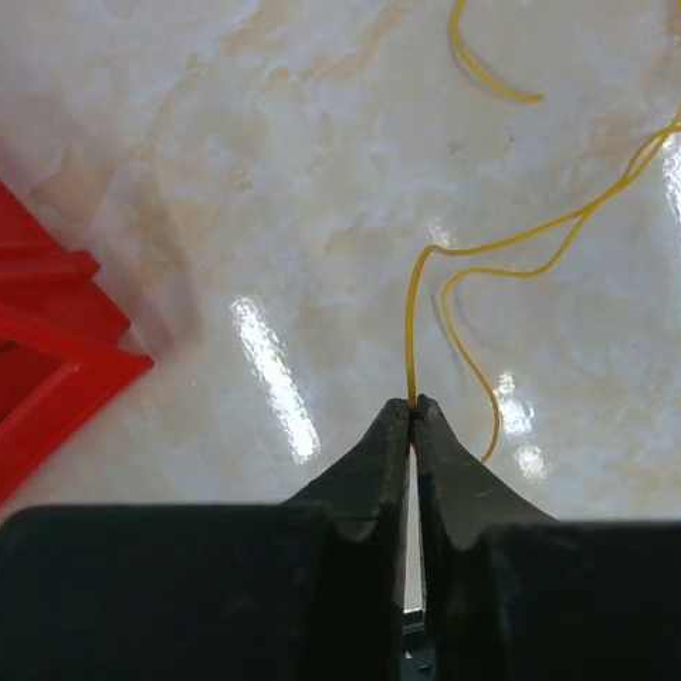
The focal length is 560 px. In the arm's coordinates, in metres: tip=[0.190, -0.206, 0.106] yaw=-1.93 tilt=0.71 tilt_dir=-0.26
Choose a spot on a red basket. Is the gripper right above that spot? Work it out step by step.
Red basket: pixel (40, 287)
Going straight down, the gripper lands at: (433, 349)
Error right in the picture ≈ -0.147 m
Error up in the picture ≈ 0.030 m
Picture right, in the arm's axes = (cos(yaw), sin(yaw)) = (cos(-1.93), sin(-1.93)) = (-0.352, -0.936)
Picture up, in the arm's axes = (-sin(yaw), cos(yaw)) = (0.936, -0.352)
Move = error right × picture right + error up × picture up = -0.147 × (-0.352, -0.936) + 0.030 × (0.936, -0.352) = (0.080, 0.127) m
Target = tip + move = (0.190, -0.206) + (0.080, 0.127) = (0.270, -0.079) m
Length of the move = √(0.080² + 0.127²) = 0.150 m
Lined up (within 0.02 m)? 0.150 ≥ 0.02, so no
